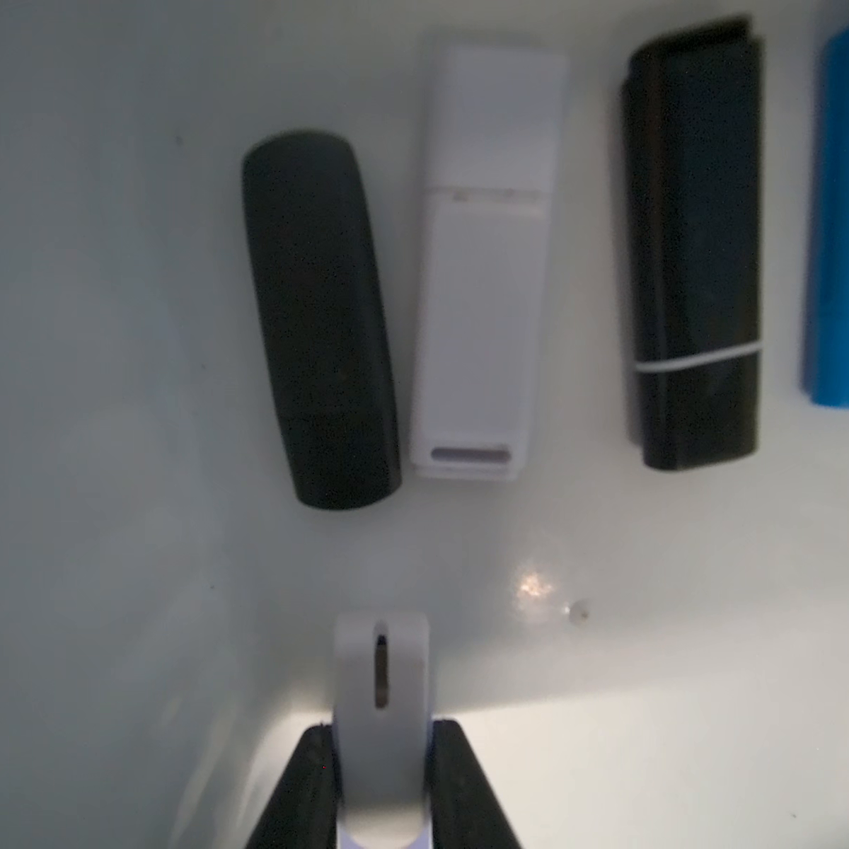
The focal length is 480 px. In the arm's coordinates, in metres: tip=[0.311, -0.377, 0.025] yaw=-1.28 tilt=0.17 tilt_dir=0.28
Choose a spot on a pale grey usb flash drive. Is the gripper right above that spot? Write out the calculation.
Pale grey usb flash drive: at (379, 683)
Spot straight below the gripper: (388, 711)
Gap right in the picture ≈ -0.002 m
Gap up in the picture ≈ 0.015 m
Picture right, in the arm's axes = (cos(yaw), sin(yaw)) = (cos(-1.28), sin(-1.28)) = (0.287, -0.958)
Picture up, in the arm's axes = (-sin(yaw), cos(yaw)) = (0.958, 0.287)
Move = gap right × picture right + gap up × picture up = -0.002 × (0.287, -0.958) + 0.015 × (0.958, 0.287) = (0.014, 0.006) m
Target = tip + move = (0.311, -0.377) + (0.014, 0.006) = (0.325, -0.371) m
Length of the move = √(0.014² + 0.006²) = 0.015 m
Lined up (within 0.02 m)? 0.015 < 0.02, so yes
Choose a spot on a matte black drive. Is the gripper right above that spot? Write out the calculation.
Matte black drive: at (319, 322)
Spot straight below the gripper: (388, 711)
Gap right in the picture ≈ -0.011 m
Gap up in the picture ≈ 0.071 m
Picture right, in the arm's axes = (cos(yaw), sin(yaw)) = (cos(-1.28), sin(-1.28)) = (0.287, -0.958)
Picture up, in the arm's axes = (-sin(yaw), cos(yaw)) = (0.958, 0.287)
Move = gap right × picture right + gap up × picture up = -0.011 × (0.287, -0.958) + 0.071 × (0.958, 0.287) = (0.065, 0.031) m
Target = tip + move = (0.311, -0.377) + (0.065, 0.031) = (0.376, -0.346) m
Length of the move = √(0.065² + 0.031²) = 0.072 m
Lined up (within 0.02 m)? 0.072 ≥ 0.02, so no
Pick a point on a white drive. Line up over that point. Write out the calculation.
White drive: at (479, 265)
Spot straight below the gripper: (388, 711)
Gap right in the picture ≈ 0.014 m
Gap up in the picture ≈ 0.078 m
Picture right, in the arm's axes = (cos(yaw), sin(yaw)) = (cos(-1.28), sin(-1.28)) = (0.287, -0.958)
Picture up, in the arm's axes = (-sin(yaw), cos(yaw)) = (0.958, 0.287)
Move = gap right × picture right + gap up × picture up = 0.014 × (0.287, -0.958) + 0.078 × (0.958, 0.287) = (0.079, 0.009) m
Target = tip + move = (0.311, -0.377) + (0.079, 0.009) = (0.390, -0.368) m
Length of the move = √(0.079² + 0.009²) = 0.080 m
Lined up to begin with (within 0.02 m)? 0.080 ≥ 0.02, so no
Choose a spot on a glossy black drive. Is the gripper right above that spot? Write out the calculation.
Glossy black drive: at (693, 251)
Spot straight below the gripper: (388, 711)
Gap right in the picture ≈ 0.045 m
Gap up in the picture ≈ 0.080 m
Picture right, in the arm's axes = (cos(yaw), sin(yaw)) = (cos(-1.28), sin(-1.28)) = (0.287, -0.958)
Picture up, in the arm's axes = (-sin(yaw), cos(yaw)) = (0.958, 0.287)
Move = gap right × picture right + gap up × picture up = 0.045 × (0.287, -0.958) + 0.080 × (0.958, 0.287) = (0.090, -0.020) m
Target = tip + move = (0.311, -0.377) + (0.090, -0.020) = (0.401, -0.397) m
Length of the move = √(0.090² + (-0.020)²) = 0.092 m
Lined up (within 0.02 m)? 0.092 ≥ 0.02, so no
